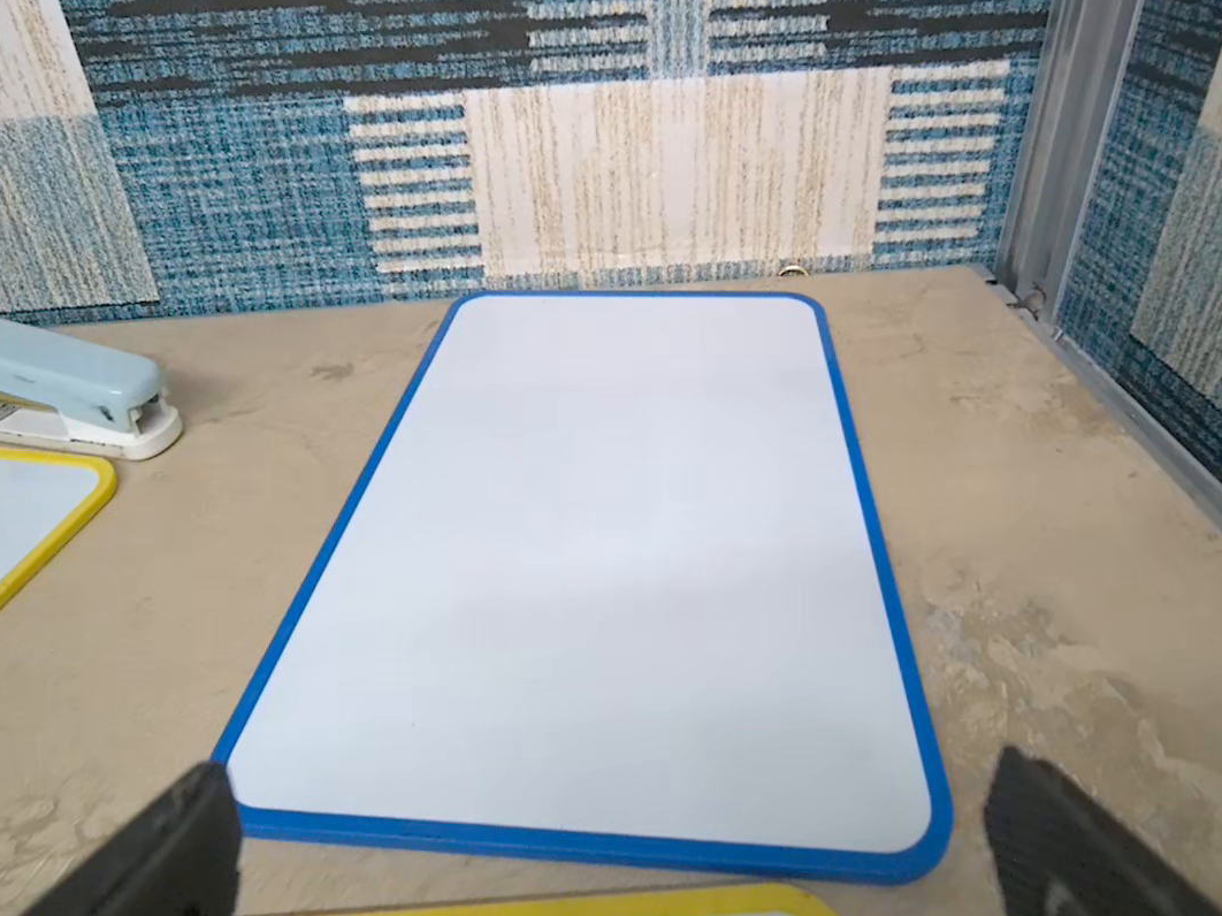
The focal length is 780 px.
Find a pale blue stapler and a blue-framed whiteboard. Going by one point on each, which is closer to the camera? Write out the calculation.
Pale blue stapler: pixel (69, 394), depth ≈ 34.0 cm
Blue-framed whiteboard: pixel (590, 657), depth ≈ 25.7 cm
Compare the depths: 25.7 < 34.0
Closer: blue-framed whiteboard
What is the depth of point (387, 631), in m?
0.267
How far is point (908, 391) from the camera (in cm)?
37.7
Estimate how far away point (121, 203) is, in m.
0.478
